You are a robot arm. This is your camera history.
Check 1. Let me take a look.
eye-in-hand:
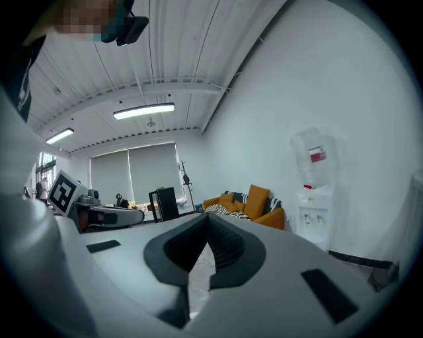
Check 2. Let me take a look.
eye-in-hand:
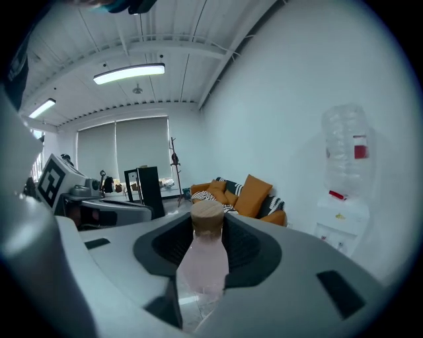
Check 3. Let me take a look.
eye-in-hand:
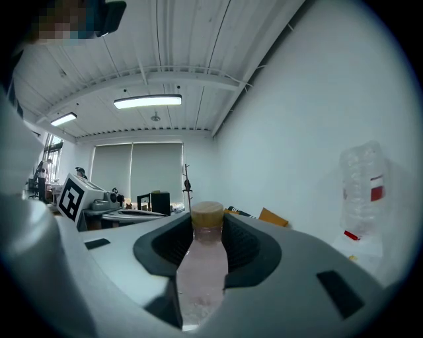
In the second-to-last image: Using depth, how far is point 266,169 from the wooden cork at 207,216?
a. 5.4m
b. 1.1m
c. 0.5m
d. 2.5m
b. 1.1m
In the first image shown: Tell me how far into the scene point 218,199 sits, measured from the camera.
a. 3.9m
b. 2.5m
b. 2.5m
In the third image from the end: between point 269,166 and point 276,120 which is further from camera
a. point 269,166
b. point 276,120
a. point 269,166
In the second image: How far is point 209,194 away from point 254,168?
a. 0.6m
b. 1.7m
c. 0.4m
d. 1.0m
d. 1.0m
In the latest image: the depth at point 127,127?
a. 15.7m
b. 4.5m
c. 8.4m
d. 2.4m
d. 2.4m
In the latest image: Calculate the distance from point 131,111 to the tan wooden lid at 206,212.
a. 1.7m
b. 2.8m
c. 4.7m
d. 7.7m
b. 2.8m
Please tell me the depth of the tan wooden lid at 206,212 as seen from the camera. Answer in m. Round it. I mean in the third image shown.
0.1m
